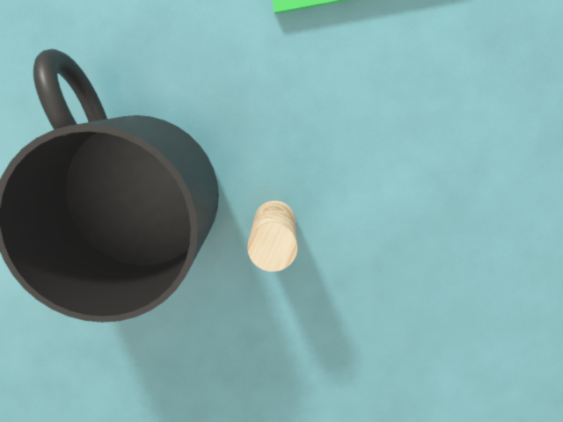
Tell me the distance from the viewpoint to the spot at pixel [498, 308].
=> 32.1 centimeters
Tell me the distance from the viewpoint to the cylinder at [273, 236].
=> 25.7 centimeters
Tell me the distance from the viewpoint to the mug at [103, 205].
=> 30.5 centimeters
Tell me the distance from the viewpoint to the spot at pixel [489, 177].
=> 30.3 centimeters
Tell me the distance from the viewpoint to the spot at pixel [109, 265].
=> 30.1 centimeters
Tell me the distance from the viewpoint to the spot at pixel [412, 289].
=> 31.9 centimeters
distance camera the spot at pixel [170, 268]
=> 29.1 centimeters
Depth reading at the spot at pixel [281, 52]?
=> 28.9 centimeters
